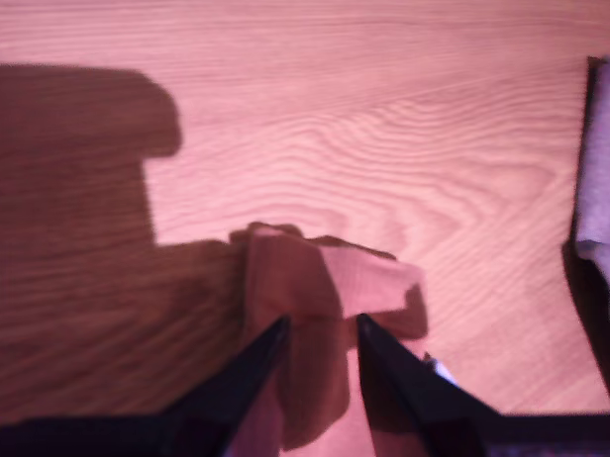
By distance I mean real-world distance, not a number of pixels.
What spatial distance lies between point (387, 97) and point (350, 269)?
3.30 inches

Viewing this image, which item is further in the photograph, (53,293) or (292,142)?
(292,142)

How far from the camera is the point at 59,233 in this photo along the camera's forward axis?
0.143m

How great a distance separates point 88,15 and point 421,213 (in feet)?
0.491

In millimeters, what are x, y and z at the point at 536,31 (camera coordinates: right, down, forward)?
(128, -109, 248)

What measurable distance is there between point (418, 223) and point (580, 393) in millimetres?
123

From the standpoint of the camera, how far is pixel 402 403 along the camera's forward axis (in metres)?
0.085

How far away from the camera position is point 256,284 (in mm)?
160

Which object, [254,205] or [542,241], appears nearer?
[254,205]

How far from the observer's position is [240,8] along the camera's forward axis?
0.588ft

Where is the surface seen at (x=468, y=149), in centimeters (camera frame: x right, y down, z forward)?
(7.9, -3.8, 21.7)

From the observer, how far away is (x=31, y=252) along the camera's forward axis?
139mm

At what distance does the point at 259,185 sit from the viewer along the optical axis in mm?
172

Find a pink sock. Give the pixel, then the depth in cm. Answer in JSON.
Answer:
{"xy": [326, 276], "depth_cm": 16.4}

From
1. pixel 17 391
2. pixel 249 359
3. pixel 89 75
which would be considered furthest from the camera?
pixel 89 75

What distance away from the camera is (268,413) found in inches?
4.00

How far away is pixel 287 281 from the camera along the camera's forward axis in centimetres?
16.0

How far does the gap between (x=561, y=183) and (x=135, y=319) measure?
0.721 feet
